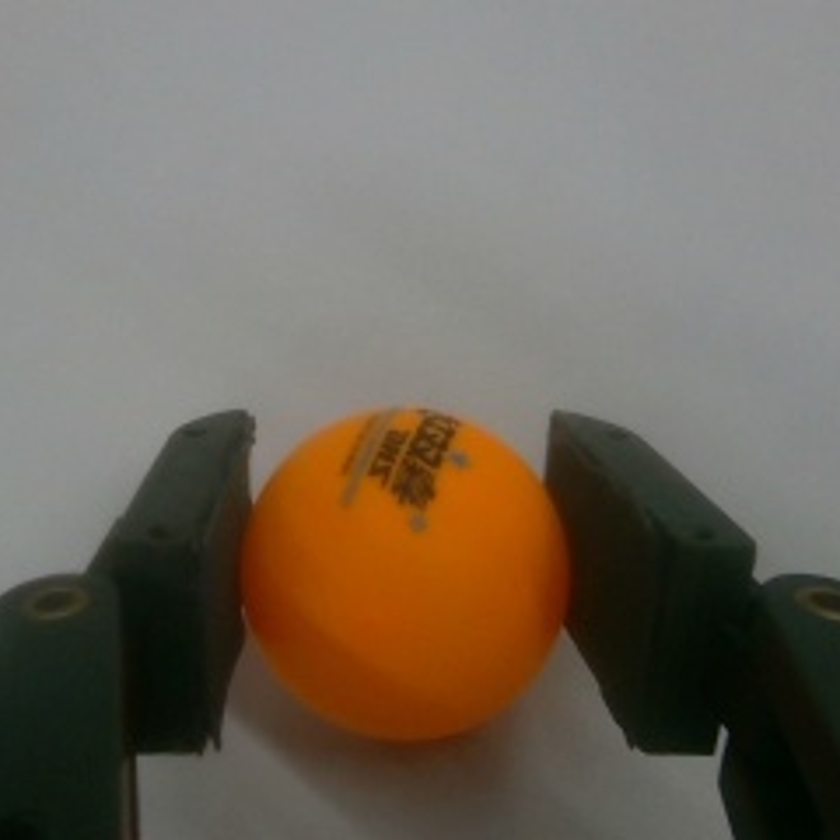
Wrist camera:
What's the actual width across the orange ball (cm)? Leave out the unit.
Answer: 3.3
